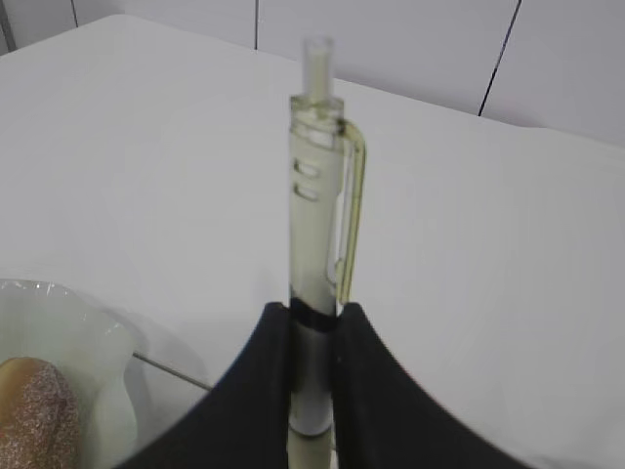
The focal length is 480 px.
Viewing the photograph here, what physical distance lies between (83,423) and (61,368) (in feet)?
0.160

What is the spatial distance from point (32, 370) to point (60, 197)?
25.6cm

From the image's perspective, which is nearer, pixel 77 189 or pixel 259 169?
pixel 77 189

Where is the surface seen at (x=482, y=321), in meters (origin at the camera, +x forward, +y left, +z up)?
(0.423, -0.148, -0.093)

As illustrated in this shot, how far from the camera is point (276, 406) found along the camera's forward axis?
0.250 ft

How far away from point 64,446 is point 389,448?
0.910 feet

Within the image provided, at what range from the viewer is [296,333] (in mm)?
109

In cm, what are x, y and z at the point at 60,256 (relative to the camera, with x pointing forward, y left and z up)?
(43.5, 22.9, -3.7)

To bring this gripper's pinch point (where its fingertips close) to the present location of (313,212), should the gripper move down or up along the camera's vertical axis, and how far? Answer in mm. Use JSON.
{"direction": "up", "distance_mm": 26}

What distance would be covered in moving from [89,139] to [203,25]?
390 mm

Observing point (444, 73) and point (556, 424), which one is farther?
point (444, 73)

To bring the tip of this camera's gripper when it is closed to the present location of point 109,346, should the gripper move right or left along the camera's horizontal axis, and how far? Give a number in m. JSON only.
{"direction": "left", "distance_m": 0.133}

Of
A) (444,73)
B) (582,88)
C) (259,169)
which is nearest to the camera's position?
(259,169)

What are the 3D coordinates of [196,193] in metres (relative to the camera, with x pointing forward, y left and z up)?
(0.524, 0.128, 0.024)

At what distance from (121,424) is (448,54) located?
0.654 meters

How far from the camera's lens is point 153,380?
13.79 inches

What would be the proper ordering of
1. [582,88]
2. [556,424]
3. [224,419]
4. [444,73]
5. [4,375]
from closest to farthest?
[224,419] < [4,375] < [556,424] < [582,88] < [444,73]

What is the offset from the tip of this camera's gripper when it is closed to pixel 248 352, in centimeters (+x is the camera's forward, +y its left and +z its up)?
(-2.9, 1.1, -0.1)

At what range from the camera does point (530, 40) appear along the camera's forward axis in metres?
0.668

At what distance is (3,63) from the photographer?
723 millimetres

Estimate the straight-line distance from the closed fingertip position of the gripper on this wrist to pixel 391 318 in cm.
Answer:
31.1

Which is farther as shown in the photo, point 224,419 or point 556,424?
point 556,424

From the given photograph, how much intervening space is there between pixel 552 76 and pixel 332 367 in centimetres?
70.0

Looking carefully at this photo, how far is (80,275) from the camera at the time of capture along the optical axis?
42.0 centimetres

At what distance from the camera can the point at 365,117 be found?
0.702 m

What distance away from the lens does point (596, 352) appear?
0.409 m

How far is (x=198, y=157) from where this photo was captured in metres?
0.578
